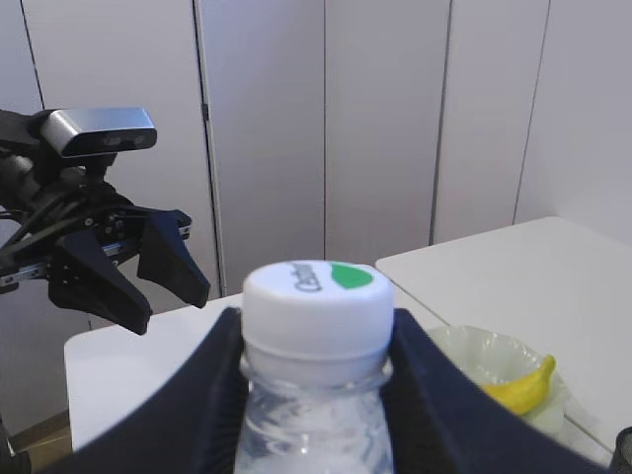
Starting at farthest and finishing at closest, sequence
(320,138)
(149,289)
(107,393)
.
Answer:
(320,138) > (149,289) > (107,393)

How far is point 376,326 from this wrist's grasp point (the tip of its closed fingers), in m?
0.035

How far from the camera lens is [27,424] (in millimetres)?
1465

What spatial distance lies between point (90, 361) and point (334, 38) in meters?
1.105

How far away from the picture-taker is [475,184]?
1.628 m

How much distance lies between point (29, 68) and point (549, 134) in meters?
1.333

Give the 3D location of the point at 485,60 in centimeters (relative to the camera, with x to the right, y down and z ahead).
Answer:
(50.9, -47.9, 148.3)

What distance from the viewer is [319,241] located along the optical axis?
175.0 cm

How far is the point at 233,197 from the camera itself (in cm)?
147.9

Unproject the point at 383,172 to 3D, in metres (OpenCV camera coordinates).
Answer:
(0.232, -0.163, 1.715)

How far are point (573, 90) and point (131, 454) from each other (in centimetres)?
141.3

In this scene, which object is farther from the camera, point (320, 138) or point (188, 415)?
point (320, 138)

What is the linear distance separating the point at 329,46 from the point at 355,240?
695mm

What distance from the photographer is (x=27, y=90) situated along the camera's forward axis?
1161mm

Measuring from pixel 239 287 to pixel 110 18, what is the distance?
0.864 meters

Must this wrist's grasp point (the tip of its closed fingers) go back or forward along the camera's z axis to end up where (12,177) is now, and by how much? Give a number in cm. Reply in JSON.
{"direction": "forward", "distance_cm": 26.8}

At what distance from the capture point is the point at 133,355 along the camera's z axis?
791mm

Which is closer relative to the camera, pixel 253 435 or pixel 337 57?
pixel 253 435

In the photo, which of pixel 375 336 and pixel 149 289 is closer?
pixel 375 336

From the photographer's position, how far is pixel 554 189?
135.6 centimetres

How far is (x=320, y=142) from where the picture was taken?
159.6cm

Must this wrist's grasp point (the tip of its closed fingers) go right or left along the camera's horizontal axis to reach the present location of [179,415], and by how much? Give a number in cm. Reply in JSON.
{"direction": "left", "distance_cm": 2.0}

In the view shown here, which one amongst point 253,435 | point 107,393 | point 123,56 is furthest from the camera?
point 123,56

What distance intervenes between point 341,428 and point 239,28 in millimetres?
1355

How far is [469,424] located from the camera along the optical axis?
7.0cm

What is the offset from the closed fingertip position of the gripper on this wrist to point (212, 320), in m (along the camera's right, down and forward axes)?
(-0.190, 0.160, 0.758)

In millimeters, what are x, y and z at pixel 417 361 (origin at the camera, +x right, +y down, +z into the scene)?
(18, 26, 88)
